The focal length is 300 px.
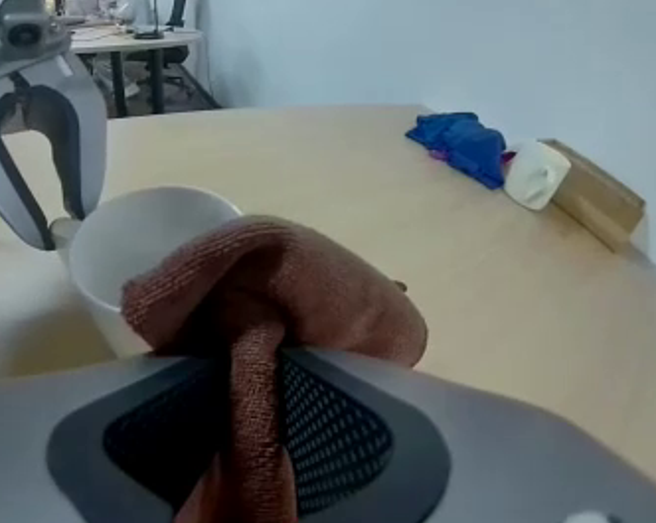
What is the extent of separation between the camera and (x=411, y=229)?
1.161ft

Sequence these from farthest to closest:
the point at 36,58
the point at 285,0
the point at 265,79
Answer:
the point at 265,79 → the point at 285,0 → the point at 36,58

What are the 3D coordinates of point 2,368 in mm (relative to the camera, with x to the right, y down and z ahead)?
(-218, 92, 134)

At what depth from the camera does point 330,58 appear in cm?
102.2

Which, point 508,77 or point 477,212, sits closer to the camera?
point 477,212

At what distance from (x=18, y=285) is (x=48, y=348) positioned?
0.235ft

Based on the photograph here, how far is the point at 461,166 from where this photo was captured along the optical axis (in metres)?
0.49

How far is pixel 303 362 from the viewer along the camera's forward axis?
3.80 inches

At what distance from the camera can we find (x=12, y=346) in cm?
14.4

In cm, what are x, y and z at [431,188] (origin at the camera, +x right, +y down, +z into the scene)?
(15.5, -10.2, 43.3)

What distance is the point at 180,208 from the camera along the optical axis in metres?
0.15

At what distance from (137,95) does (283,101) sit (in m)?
1.85

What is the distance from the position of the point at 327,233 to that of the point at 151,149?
0.27 meters

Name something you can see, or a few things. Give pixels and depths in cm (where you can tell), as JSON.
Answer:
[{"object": "wooden block", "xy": [591, 194]}, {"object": "brown cloth", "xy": [279, 287], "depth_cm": 10.2}, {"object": "blue rag", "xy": [463, 141], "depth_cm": 49.4}]

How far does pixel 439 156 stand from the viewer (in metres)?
0.51

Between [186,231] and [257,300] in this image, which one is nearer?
[257,300]

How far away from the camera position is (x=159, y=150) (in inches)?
13.56

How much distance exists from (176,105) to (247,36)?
127.2 cm
